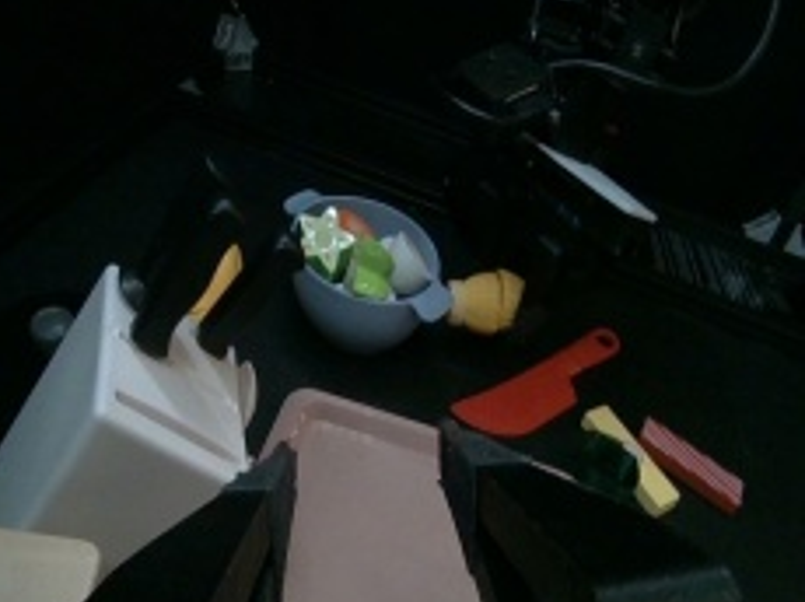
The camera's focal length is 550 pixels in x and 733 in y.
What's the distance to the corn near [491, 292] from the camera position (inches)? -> about 18.3in
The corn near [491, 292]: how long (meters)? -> about 0.055m
